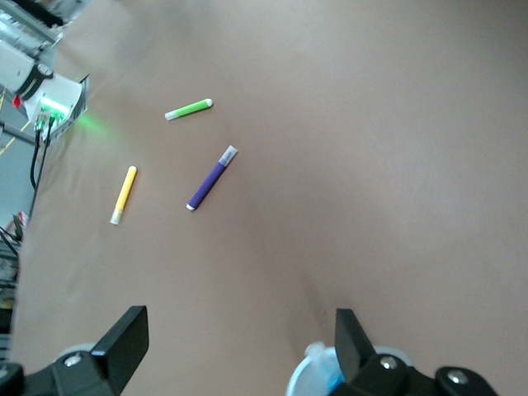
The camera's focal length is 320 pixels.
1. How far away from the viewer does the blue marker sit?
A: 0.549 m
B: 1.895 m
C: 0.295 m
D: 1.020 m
A
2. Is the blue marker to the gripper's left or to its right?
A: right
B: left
B
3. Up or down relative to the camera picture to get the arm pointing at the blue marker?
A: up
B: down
A
